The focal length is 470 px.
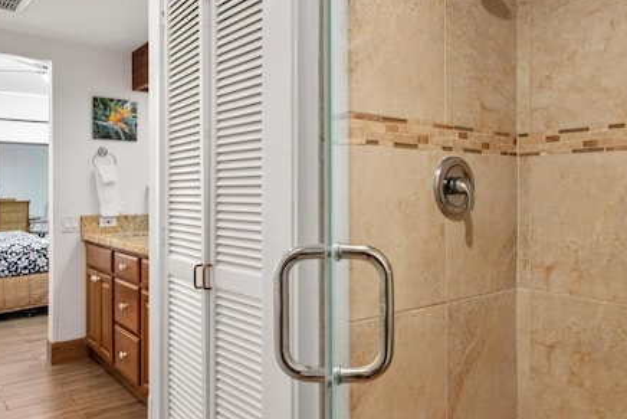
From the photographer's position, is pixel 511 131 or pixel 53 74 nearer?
pixel 511 131

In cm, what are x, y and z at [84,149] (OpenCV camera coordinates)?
(-170, -45, 356)

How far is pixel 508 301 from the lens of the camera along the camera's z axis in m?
1.29

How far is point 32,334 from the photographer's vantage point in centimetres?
402

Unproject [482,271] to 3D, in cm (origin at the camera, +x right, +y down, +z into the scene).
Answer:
(44, 16, 122)

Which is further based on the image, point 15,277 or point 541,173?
point 15,277

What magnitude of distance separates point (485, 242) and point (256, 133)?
70cm

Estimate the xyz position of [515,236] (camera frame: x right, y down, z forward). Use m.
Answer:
(0.56, 0.08, 1.30)

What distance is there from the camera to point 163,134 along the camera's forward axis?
76.0 inches

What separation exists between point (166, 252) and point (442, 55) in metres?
1.33

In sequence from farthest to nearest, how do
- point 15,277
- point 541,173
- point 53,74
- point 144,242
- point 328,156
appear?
1. point 15,277
2. point 53,74
3. point 144,242
4. point 541,173
5. point 328,156

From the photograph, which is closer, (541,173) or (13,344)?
(541,173)

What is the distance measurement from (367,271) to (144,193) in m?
3.25

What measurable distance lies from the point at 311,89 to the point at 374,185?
0.25 m

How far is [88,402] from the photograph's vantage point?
110 inches

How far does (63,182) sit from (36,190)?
157 inches

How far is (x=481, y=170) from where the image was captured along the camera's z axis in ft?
3.95

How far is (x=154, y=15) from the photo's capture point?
77.9 inches

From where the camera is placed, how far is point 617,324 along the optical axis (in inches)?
43.5

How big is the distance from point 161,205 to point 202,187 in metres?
0.38

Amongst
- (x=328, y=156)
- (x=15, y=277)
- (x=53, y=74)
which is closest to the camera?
(x=328, y=156)

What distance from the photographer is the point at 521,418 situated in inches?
51.3

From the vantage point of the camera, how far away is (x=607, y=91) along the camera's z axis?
110cm
